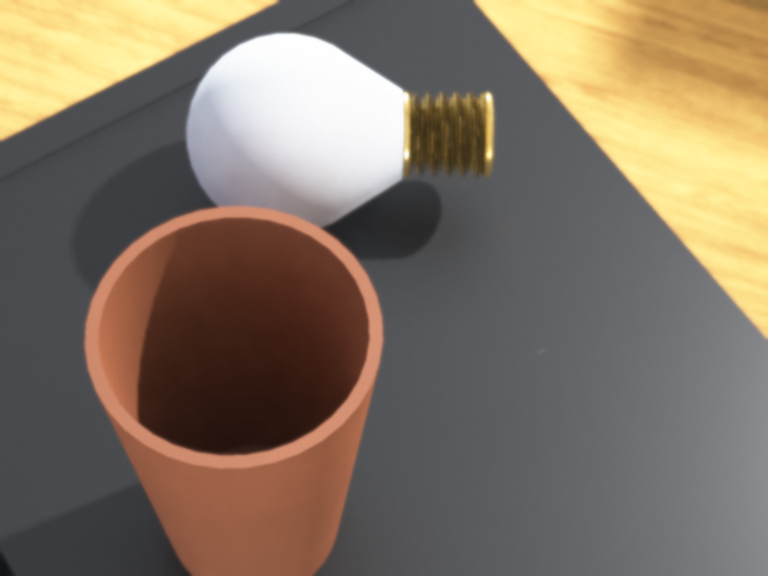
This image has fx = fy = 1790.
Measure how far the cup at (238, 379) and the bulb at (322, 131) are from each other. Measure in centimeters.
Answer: 7.5 centimetres.
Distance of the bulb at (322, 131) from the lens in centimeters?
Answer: 49.8 centimetres.
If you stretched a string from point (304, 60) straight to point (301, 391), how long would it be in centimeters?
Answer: 9.7 centimetres.
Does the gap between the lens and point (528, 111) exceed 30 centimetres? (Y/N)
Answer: Y.
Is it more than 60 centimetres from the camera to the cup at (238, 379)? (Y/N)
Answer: N.
